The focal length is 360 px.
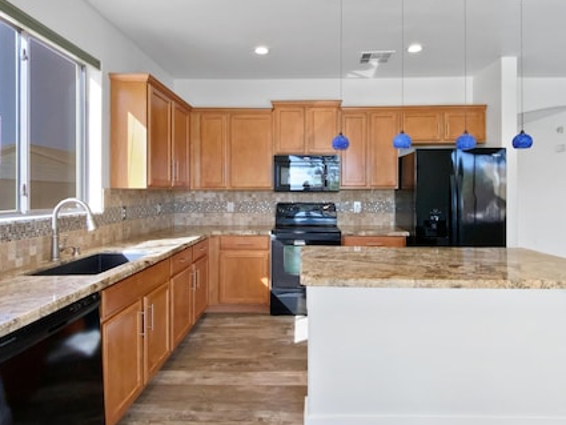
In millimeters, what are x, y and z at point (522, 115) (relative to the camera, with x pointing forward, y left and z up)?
(4221, -3031, 1235)

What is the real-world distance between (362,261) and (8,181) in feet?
7.29

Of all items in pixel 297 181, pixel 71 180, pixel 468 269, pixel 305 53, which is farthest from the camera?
pixel 297 181

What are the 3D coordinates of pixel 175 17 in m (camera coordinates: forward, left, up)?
(2.85, 0.89, 1.62)

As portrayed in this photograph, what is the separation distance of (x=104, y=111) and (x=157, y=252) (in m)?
1.33

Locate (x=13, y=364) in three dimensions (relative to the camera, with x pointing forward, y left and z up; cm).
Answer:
(139, 95, -53)

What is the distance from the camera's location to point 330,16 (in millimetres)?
2737

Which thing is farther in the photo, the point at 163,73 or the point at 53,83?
the point at 163,73

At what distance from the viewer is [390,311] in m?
2.06

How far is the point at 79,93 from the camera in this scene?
289cm

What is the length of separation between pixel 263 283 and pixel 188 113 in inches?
84.2

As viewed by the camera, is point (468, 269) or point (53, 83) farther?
point (53, 83)

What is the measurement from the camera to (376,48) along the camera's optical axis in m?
3.37

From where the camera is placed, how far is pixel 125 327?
2.19m

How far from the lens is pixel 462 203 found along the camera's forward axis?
138 inches

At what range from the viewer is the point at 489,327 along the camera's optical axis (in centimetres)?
203

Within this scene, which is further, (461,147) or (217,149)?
(217,149)

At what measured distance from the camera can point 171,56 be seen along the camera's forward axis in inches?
148

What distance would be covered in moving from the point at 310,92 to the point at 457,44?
5.93 ft

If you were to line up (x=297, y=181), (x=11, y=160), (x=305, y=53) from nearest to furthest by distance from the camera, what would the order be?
(x=11, y=160), (x=305, y=53), (x=297, y=181)

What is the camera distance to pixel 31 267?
2.25 metres

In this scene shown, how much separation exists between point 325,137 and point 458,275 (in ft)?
8.66

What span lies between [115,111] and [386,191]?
315 cm
